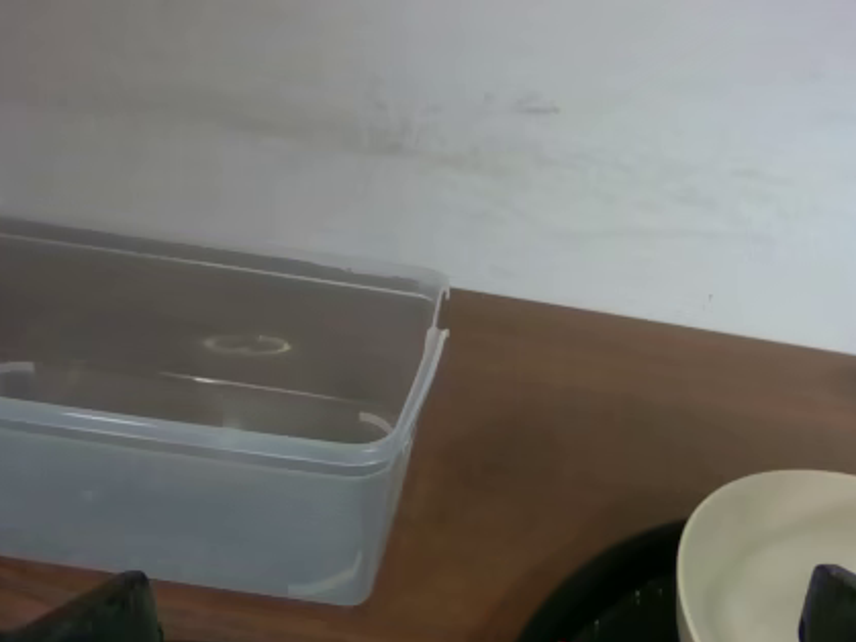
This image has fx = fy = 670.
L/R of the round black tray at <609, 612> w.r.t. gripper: Right
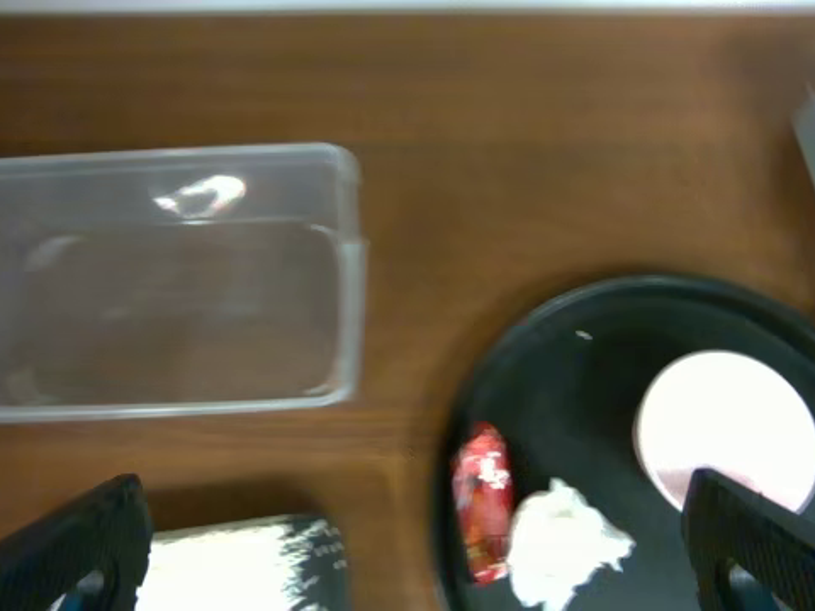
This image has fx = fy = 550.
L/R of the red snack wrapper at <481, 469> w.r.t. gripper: Right
